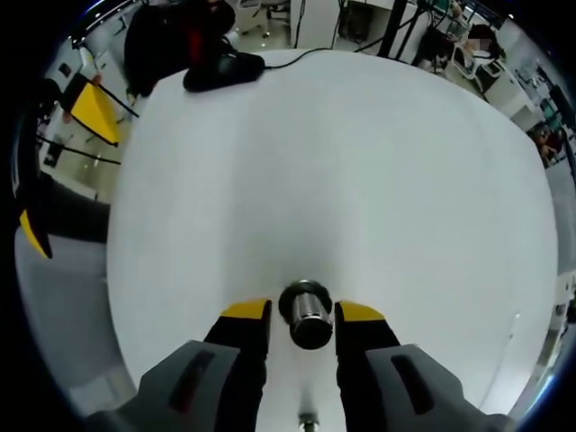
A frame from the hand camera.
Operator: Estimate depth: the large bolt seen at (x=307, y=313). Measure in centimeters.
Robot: about 7.8 cm
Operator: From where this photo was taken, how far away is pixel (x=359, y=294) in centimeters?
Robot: about 13.5 cm
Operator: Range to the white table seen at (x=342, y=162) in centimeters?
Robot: about 15.9 cm
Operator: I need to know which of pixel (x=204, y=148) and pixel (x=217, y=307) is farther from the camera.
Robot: pixel (x=204, y=148)
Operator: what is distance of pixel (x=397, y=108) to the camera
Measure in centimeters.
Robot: about 17.5 cm
